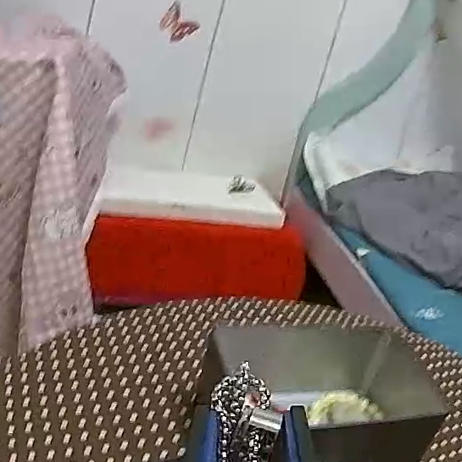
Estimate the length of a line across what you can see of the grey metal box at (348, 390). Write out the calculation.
True size ≈ 15.8 cm
Endpoints: (213, 329), (437, 430)
Apparent size = √((437 - 213)² + (430 - 329)²) = 246 px
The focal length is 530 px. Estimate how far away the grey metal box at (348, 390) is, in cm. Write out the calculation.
Depth = focal length · true size / apparent size = 530 · 15.8 / 246 = 34.0 cm
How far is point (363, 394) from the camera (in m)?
0.403
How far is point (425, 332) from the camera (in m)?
1.099
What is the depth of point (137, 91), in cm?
154.6
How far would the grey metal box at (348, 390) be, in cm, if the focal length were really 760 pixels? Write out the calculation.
Depth = focal length · true size / apparent size = 760 · 15.8 / 246 = 48.8 cm
